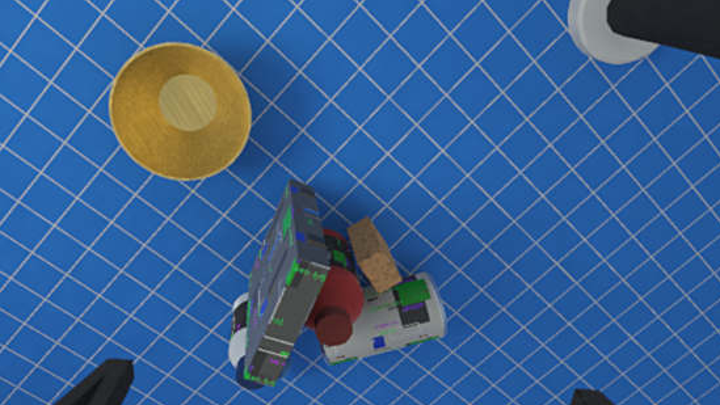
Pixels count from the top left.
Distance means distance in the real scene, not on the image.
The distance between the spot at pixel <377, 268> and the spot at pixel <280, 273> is 10.3 centimetres.
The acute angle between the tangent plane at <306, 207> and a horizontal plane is 90°.
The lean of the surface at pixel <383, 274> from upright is 90°.
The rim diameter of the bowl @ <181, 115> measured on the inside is 10.6 centimetres.
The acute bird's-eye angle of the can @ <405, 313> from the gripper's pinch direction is 17°.
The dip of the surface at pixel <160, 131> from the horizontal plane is 50°.
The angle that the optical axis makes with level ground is 66°.
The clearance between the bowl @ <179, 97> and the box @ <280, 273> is 5.7 centimetres.
